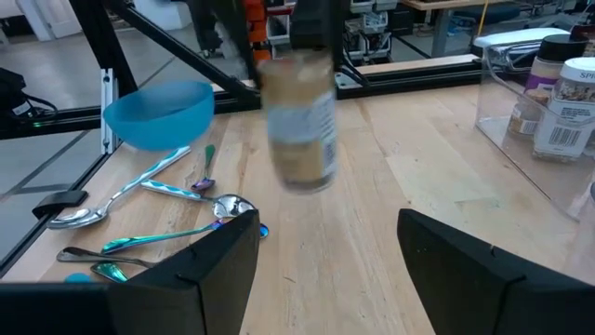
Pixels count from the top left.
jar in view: true
